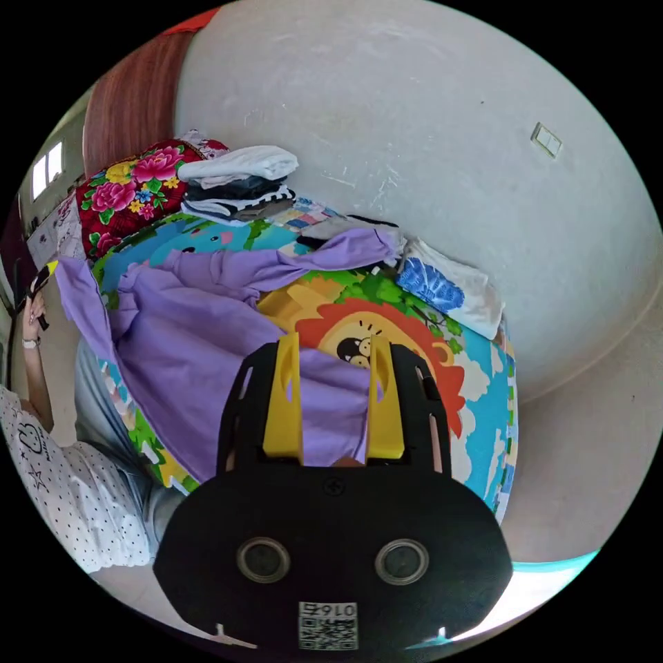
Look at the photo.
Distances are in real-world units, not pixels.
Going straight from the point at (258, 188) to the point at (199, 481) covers 34.8 inches.
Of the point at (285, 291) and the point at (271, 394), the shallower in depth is the point at (271, 394).
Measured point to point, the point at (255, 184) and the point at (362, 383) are 30.2 inches apart.
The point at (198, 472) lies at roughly 8.7 inches from the camera.
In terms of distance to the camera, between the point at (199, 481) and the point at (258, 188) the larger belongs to the point at (258, 188).
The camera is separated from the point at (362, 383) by 13.9 inches.
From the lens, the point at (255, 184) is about 22.1 inches away.
